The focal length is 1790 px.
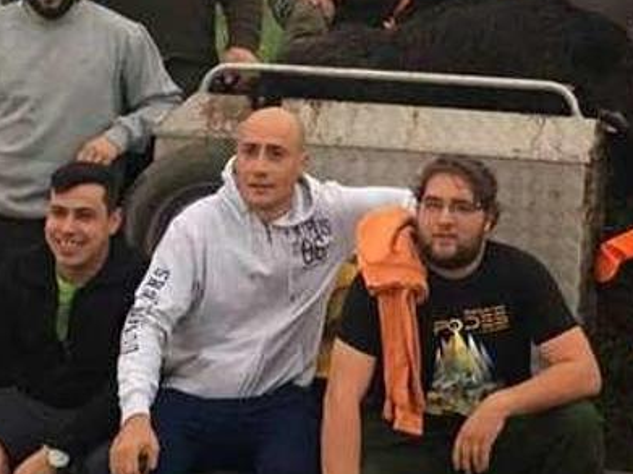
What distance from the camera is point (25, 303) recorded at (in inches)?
190

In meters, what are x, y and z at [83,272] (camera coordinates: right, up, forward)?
(-0.61, -0.09, 4.84)

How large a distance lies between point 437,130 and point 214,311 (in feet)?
2.99

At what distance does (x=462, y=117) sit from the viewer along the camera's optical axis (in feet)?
17.2

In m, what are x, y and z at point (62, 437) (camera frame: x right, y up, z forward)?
(-0.66, -0.52, 4.77)

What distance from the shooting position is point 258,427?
15.5ft

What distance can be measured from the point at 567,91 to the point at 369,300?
1.05m

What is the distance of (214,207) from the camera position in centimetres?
480

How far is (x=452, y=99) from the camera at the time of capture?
18.2 ft

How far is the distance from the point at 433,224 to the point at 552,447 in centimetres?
65

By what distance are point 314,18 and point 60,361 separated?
88.2 inches

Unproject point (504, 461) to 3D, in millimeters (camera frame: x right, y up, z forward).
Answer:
(484, -581, 4609)

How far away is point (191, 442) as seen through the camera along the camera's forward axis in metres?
4.72

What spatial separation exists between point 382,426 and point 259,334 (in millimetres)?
432

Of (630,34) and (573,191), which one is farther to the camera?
(630,34)

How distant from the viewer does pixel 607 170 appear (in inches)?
223

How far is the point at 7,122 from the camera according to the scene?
18.2 ft

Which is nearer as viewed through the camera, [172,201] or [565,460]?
[565,460]

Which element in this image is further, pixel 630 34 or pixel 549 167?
pixel 630 34

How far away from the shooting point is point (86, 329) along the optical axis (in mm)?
4832

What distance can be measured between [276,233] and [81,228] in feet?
1.65
